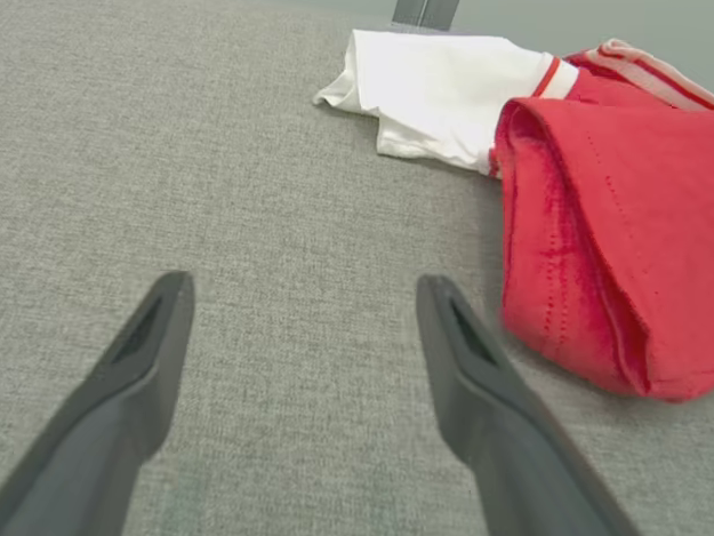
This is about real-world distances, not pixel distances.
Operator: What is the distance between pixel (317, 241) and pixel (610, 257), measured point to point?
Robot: Around 0.092 m.
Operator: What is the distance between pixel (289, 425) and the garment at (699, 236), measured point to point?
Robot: Around 0.139 m.
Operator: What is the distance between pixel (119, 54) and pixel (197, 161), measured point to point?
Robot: Around 0.096 m.
